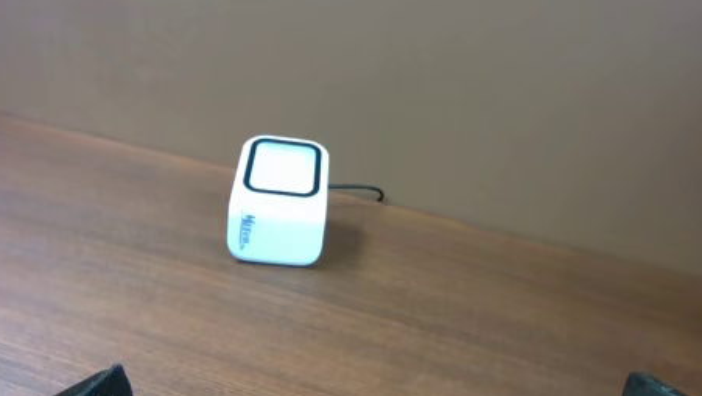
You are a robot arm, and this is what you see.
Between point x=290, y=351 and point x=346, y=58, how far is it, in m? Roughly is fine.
0.35 m
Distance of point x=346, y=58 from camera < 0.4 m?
no
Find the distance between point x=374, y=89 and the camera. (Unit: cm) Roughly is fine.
60 cm
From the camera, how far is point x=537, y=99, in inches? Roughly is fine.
22 in
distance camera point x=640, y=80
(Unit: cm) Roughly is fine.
52 cm
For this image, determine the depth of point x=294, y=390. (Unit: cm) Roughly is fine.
34 cm
